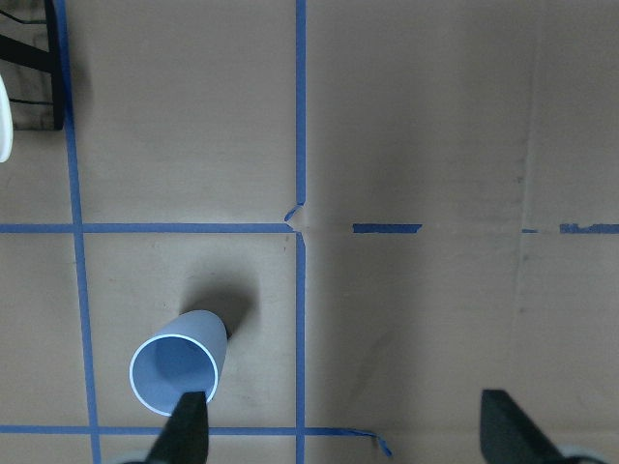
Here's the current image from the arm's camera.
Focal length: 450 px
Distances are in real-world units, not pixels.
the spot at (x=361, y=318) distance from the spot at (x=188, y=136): 0.269 m.
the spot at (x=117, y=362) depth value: 0.506 m.
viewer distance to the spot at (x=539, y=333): 0.499 m.
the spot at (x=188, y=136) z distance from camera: 0.464 m.
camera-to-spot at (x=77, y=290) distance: 0.492 m.
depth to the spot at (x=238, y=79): 0.455 m.
